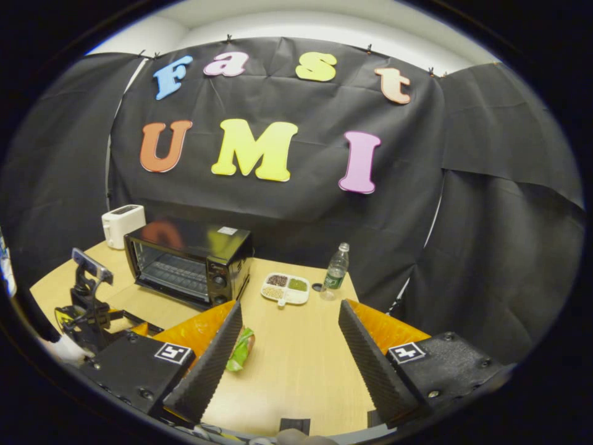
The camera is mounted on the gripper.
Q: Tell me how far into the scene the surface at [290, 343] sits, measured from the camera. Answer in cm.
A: ~39.9cm.
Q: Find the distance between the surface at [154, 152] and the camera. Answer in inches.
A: ~30.0in.
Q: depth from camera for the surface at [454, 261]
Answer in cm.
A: ~64.3cm.
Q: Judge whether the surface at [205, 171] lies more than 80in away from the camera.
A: No.
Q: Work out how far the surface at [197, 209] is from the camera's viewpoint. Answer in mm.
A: ~845mm.
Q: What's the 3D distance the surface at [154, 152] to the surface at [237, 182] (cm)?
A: ~51.9cm.
